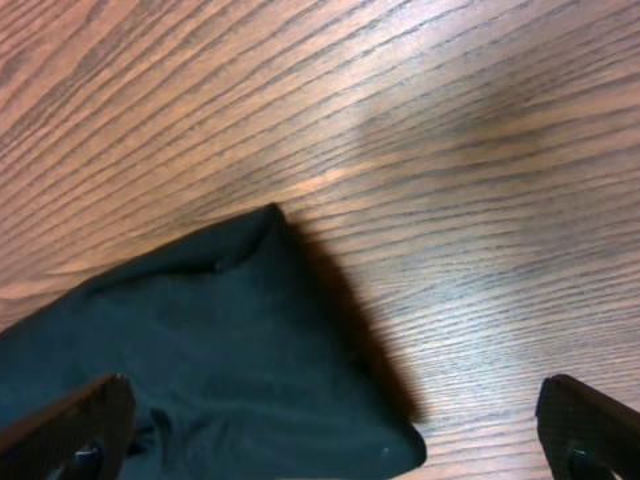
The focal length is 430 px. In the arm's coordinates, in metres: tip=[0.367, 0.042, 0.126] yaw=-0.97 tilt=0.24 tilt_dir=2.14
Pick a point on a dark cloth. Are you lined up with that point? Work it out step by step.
Dark cloth: pixel (210, 320)
Spot straight below the gripper: (401, 201)
Offset right in the image ~ -0.099 m
Offset up in the image ~ -0.069 m
Image right, in the arm's axes = (cos(yaw), sin(yaw)) = (cos(-0.97), sin(-0.97)) = (0.565, -0.825)
Image up, in the arm's axes = (-sin(yaw), cos(yaw)) = (0.825, 0.565)
Move = offset right * image right + offset up * image up = -0.099 * (0.565, -0.825) + (-0.069) * (0.825, 0.565) = (-0.113, 0.043) m
New position = tip + move = (0.367, 0.042) + (-0.113, 0.043) = (0.254, 0.085) m
Distance to move = sqrt((-0.113)**2 + 0.043**2) = 0.121 m
Lined up (within 0.02 m)? 0.121 >= 0.02, so no
